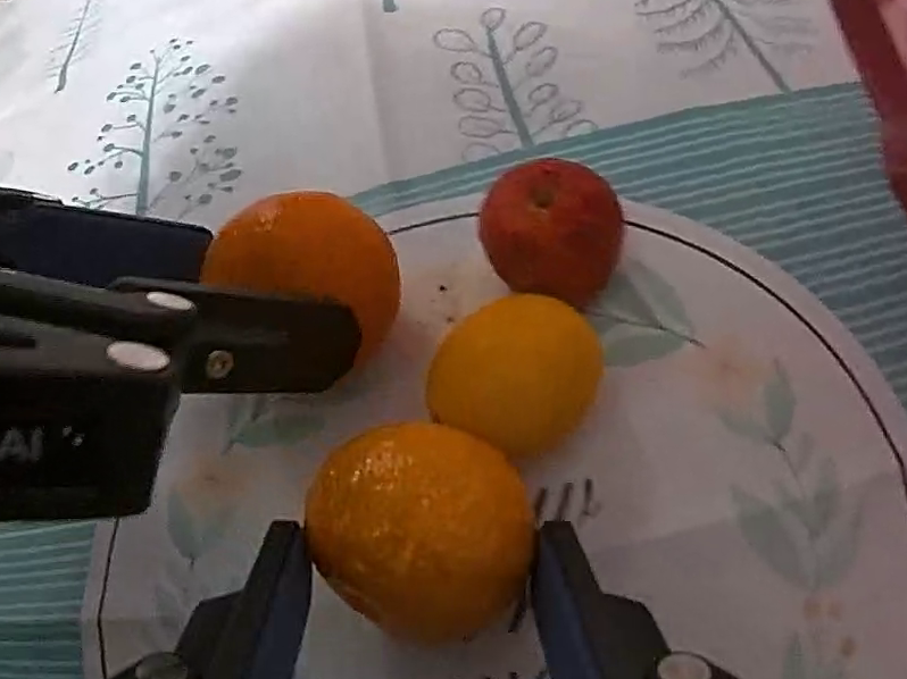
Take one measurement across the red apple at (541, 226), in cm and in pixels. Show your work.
Physical size: about 3.2 cm
Opposite edges: (480, 209), (620, 248)
Apparent size = sqrt((620 - 480)^2 + (248 - 209)^2) = 145 px
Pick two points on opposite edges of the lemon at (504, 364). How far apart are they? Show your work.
Physical size: about 3.2 cm
Opposite edges: (446, 335), (590, 408)
Apparent size = sqrt((590 - 446)^2 + (408 - 335)^2) = 161 px
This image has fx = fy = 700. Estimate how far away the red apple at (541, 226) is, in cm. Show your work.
Depth = focal length * physical size / apparent size = 700 * 3.2 / 145 = 15.4 cm
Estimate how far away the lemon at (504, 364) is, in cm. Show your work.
Depth = focal length * physical size / apparent size = 700 * 3.2 / 161 = 13.9 cm
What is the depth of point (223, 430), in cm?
17.4
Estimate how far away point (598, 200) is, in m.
0.14
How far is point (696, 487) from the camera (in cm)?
13.6
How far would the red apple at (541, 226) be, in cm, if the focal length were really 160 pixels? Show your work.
Depth = focal length * physical size / apparent size = 160 * 3.2 / 145 = 3.5 cm
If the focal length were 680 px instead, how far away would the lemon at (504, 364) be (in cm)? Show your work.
Depth = focal length * physical size / apparent size = 680 * 3.2 / 161 = 13.5 cm
